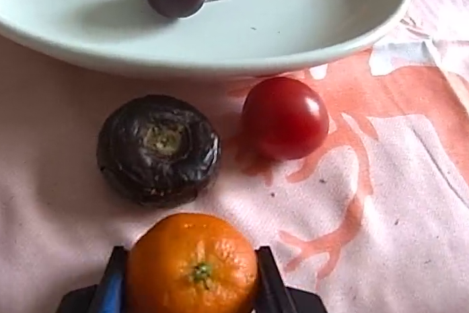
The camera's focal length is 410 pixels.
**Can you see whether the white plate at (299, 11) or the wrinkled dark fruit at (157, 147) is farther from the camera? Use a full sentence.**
Ranking the white plate at (299, 11) and the wrinkled dark fruit at (157, 147) by depth, the farther comes out as the white plate.

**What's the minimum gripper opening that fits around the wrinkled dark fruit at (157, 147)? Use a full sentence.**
A grasp on the wrinkled dark fruit at (157, 147) requires a jaw opening of about 0.040 meters.

